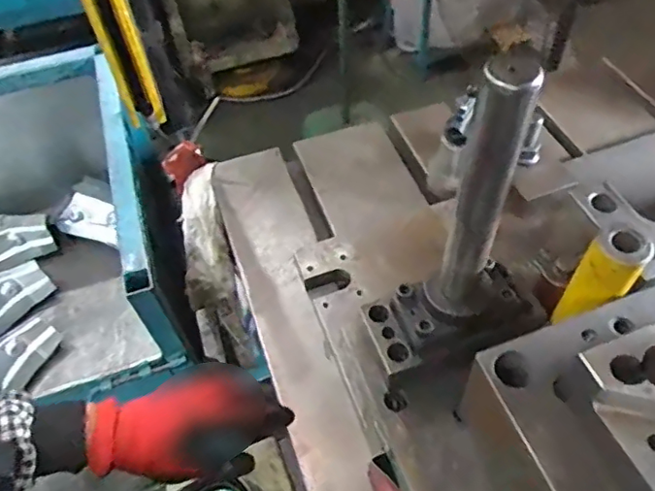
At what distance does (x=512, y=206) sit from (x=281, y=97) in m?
2.269

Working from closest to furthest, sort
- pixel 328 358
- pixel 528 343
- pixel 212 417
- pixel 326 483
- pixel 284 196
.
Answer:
pixel 528 343 → pixel 212 417 → pixel 326 483 → pixel 328 358 → pixel 284 196

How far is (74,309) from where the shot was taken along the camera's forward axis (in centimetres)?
121.6

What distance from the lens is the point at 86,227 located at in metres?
1.279

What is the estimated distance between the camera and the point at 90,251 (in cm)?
127.9

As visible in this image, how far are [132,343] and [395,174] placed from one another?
66.4 centimetres

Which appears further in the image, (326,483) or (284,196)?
(284,196)

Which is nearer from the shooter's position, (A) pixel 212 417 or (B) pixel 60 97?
(A) pixel 212 417

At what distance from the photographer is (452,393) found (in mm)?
486

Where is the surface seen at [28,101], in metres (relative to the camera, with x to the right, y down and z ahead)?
(-0.611, -0.295, 1.136)

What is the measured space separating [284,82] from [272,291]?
7.508 feet

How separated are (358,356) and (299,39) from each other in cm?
249.5

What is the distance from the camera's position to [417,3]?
258.5cm

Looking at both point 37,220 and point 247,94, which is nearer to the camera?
point 37,220

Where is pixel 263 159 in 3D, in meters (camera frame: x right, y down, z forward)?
(-0.098, -0.132, 0.851)

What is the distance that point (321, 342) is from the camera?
2.205 ft

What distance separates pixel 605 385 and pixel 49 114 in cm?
119.5

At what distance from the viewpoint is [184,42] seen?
272.8 centimetres

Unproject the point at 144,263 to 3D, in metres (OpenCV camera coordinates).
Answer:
(-0.261, 0.025, 0.792)

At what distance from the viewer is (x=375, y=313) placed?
0.489 meters

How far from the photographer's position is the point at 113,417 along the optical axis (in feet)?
1.460

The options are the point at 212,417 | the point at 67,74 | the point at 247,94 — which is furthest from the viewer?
the point at 247,94

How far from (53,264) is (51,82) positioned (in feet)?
1.314
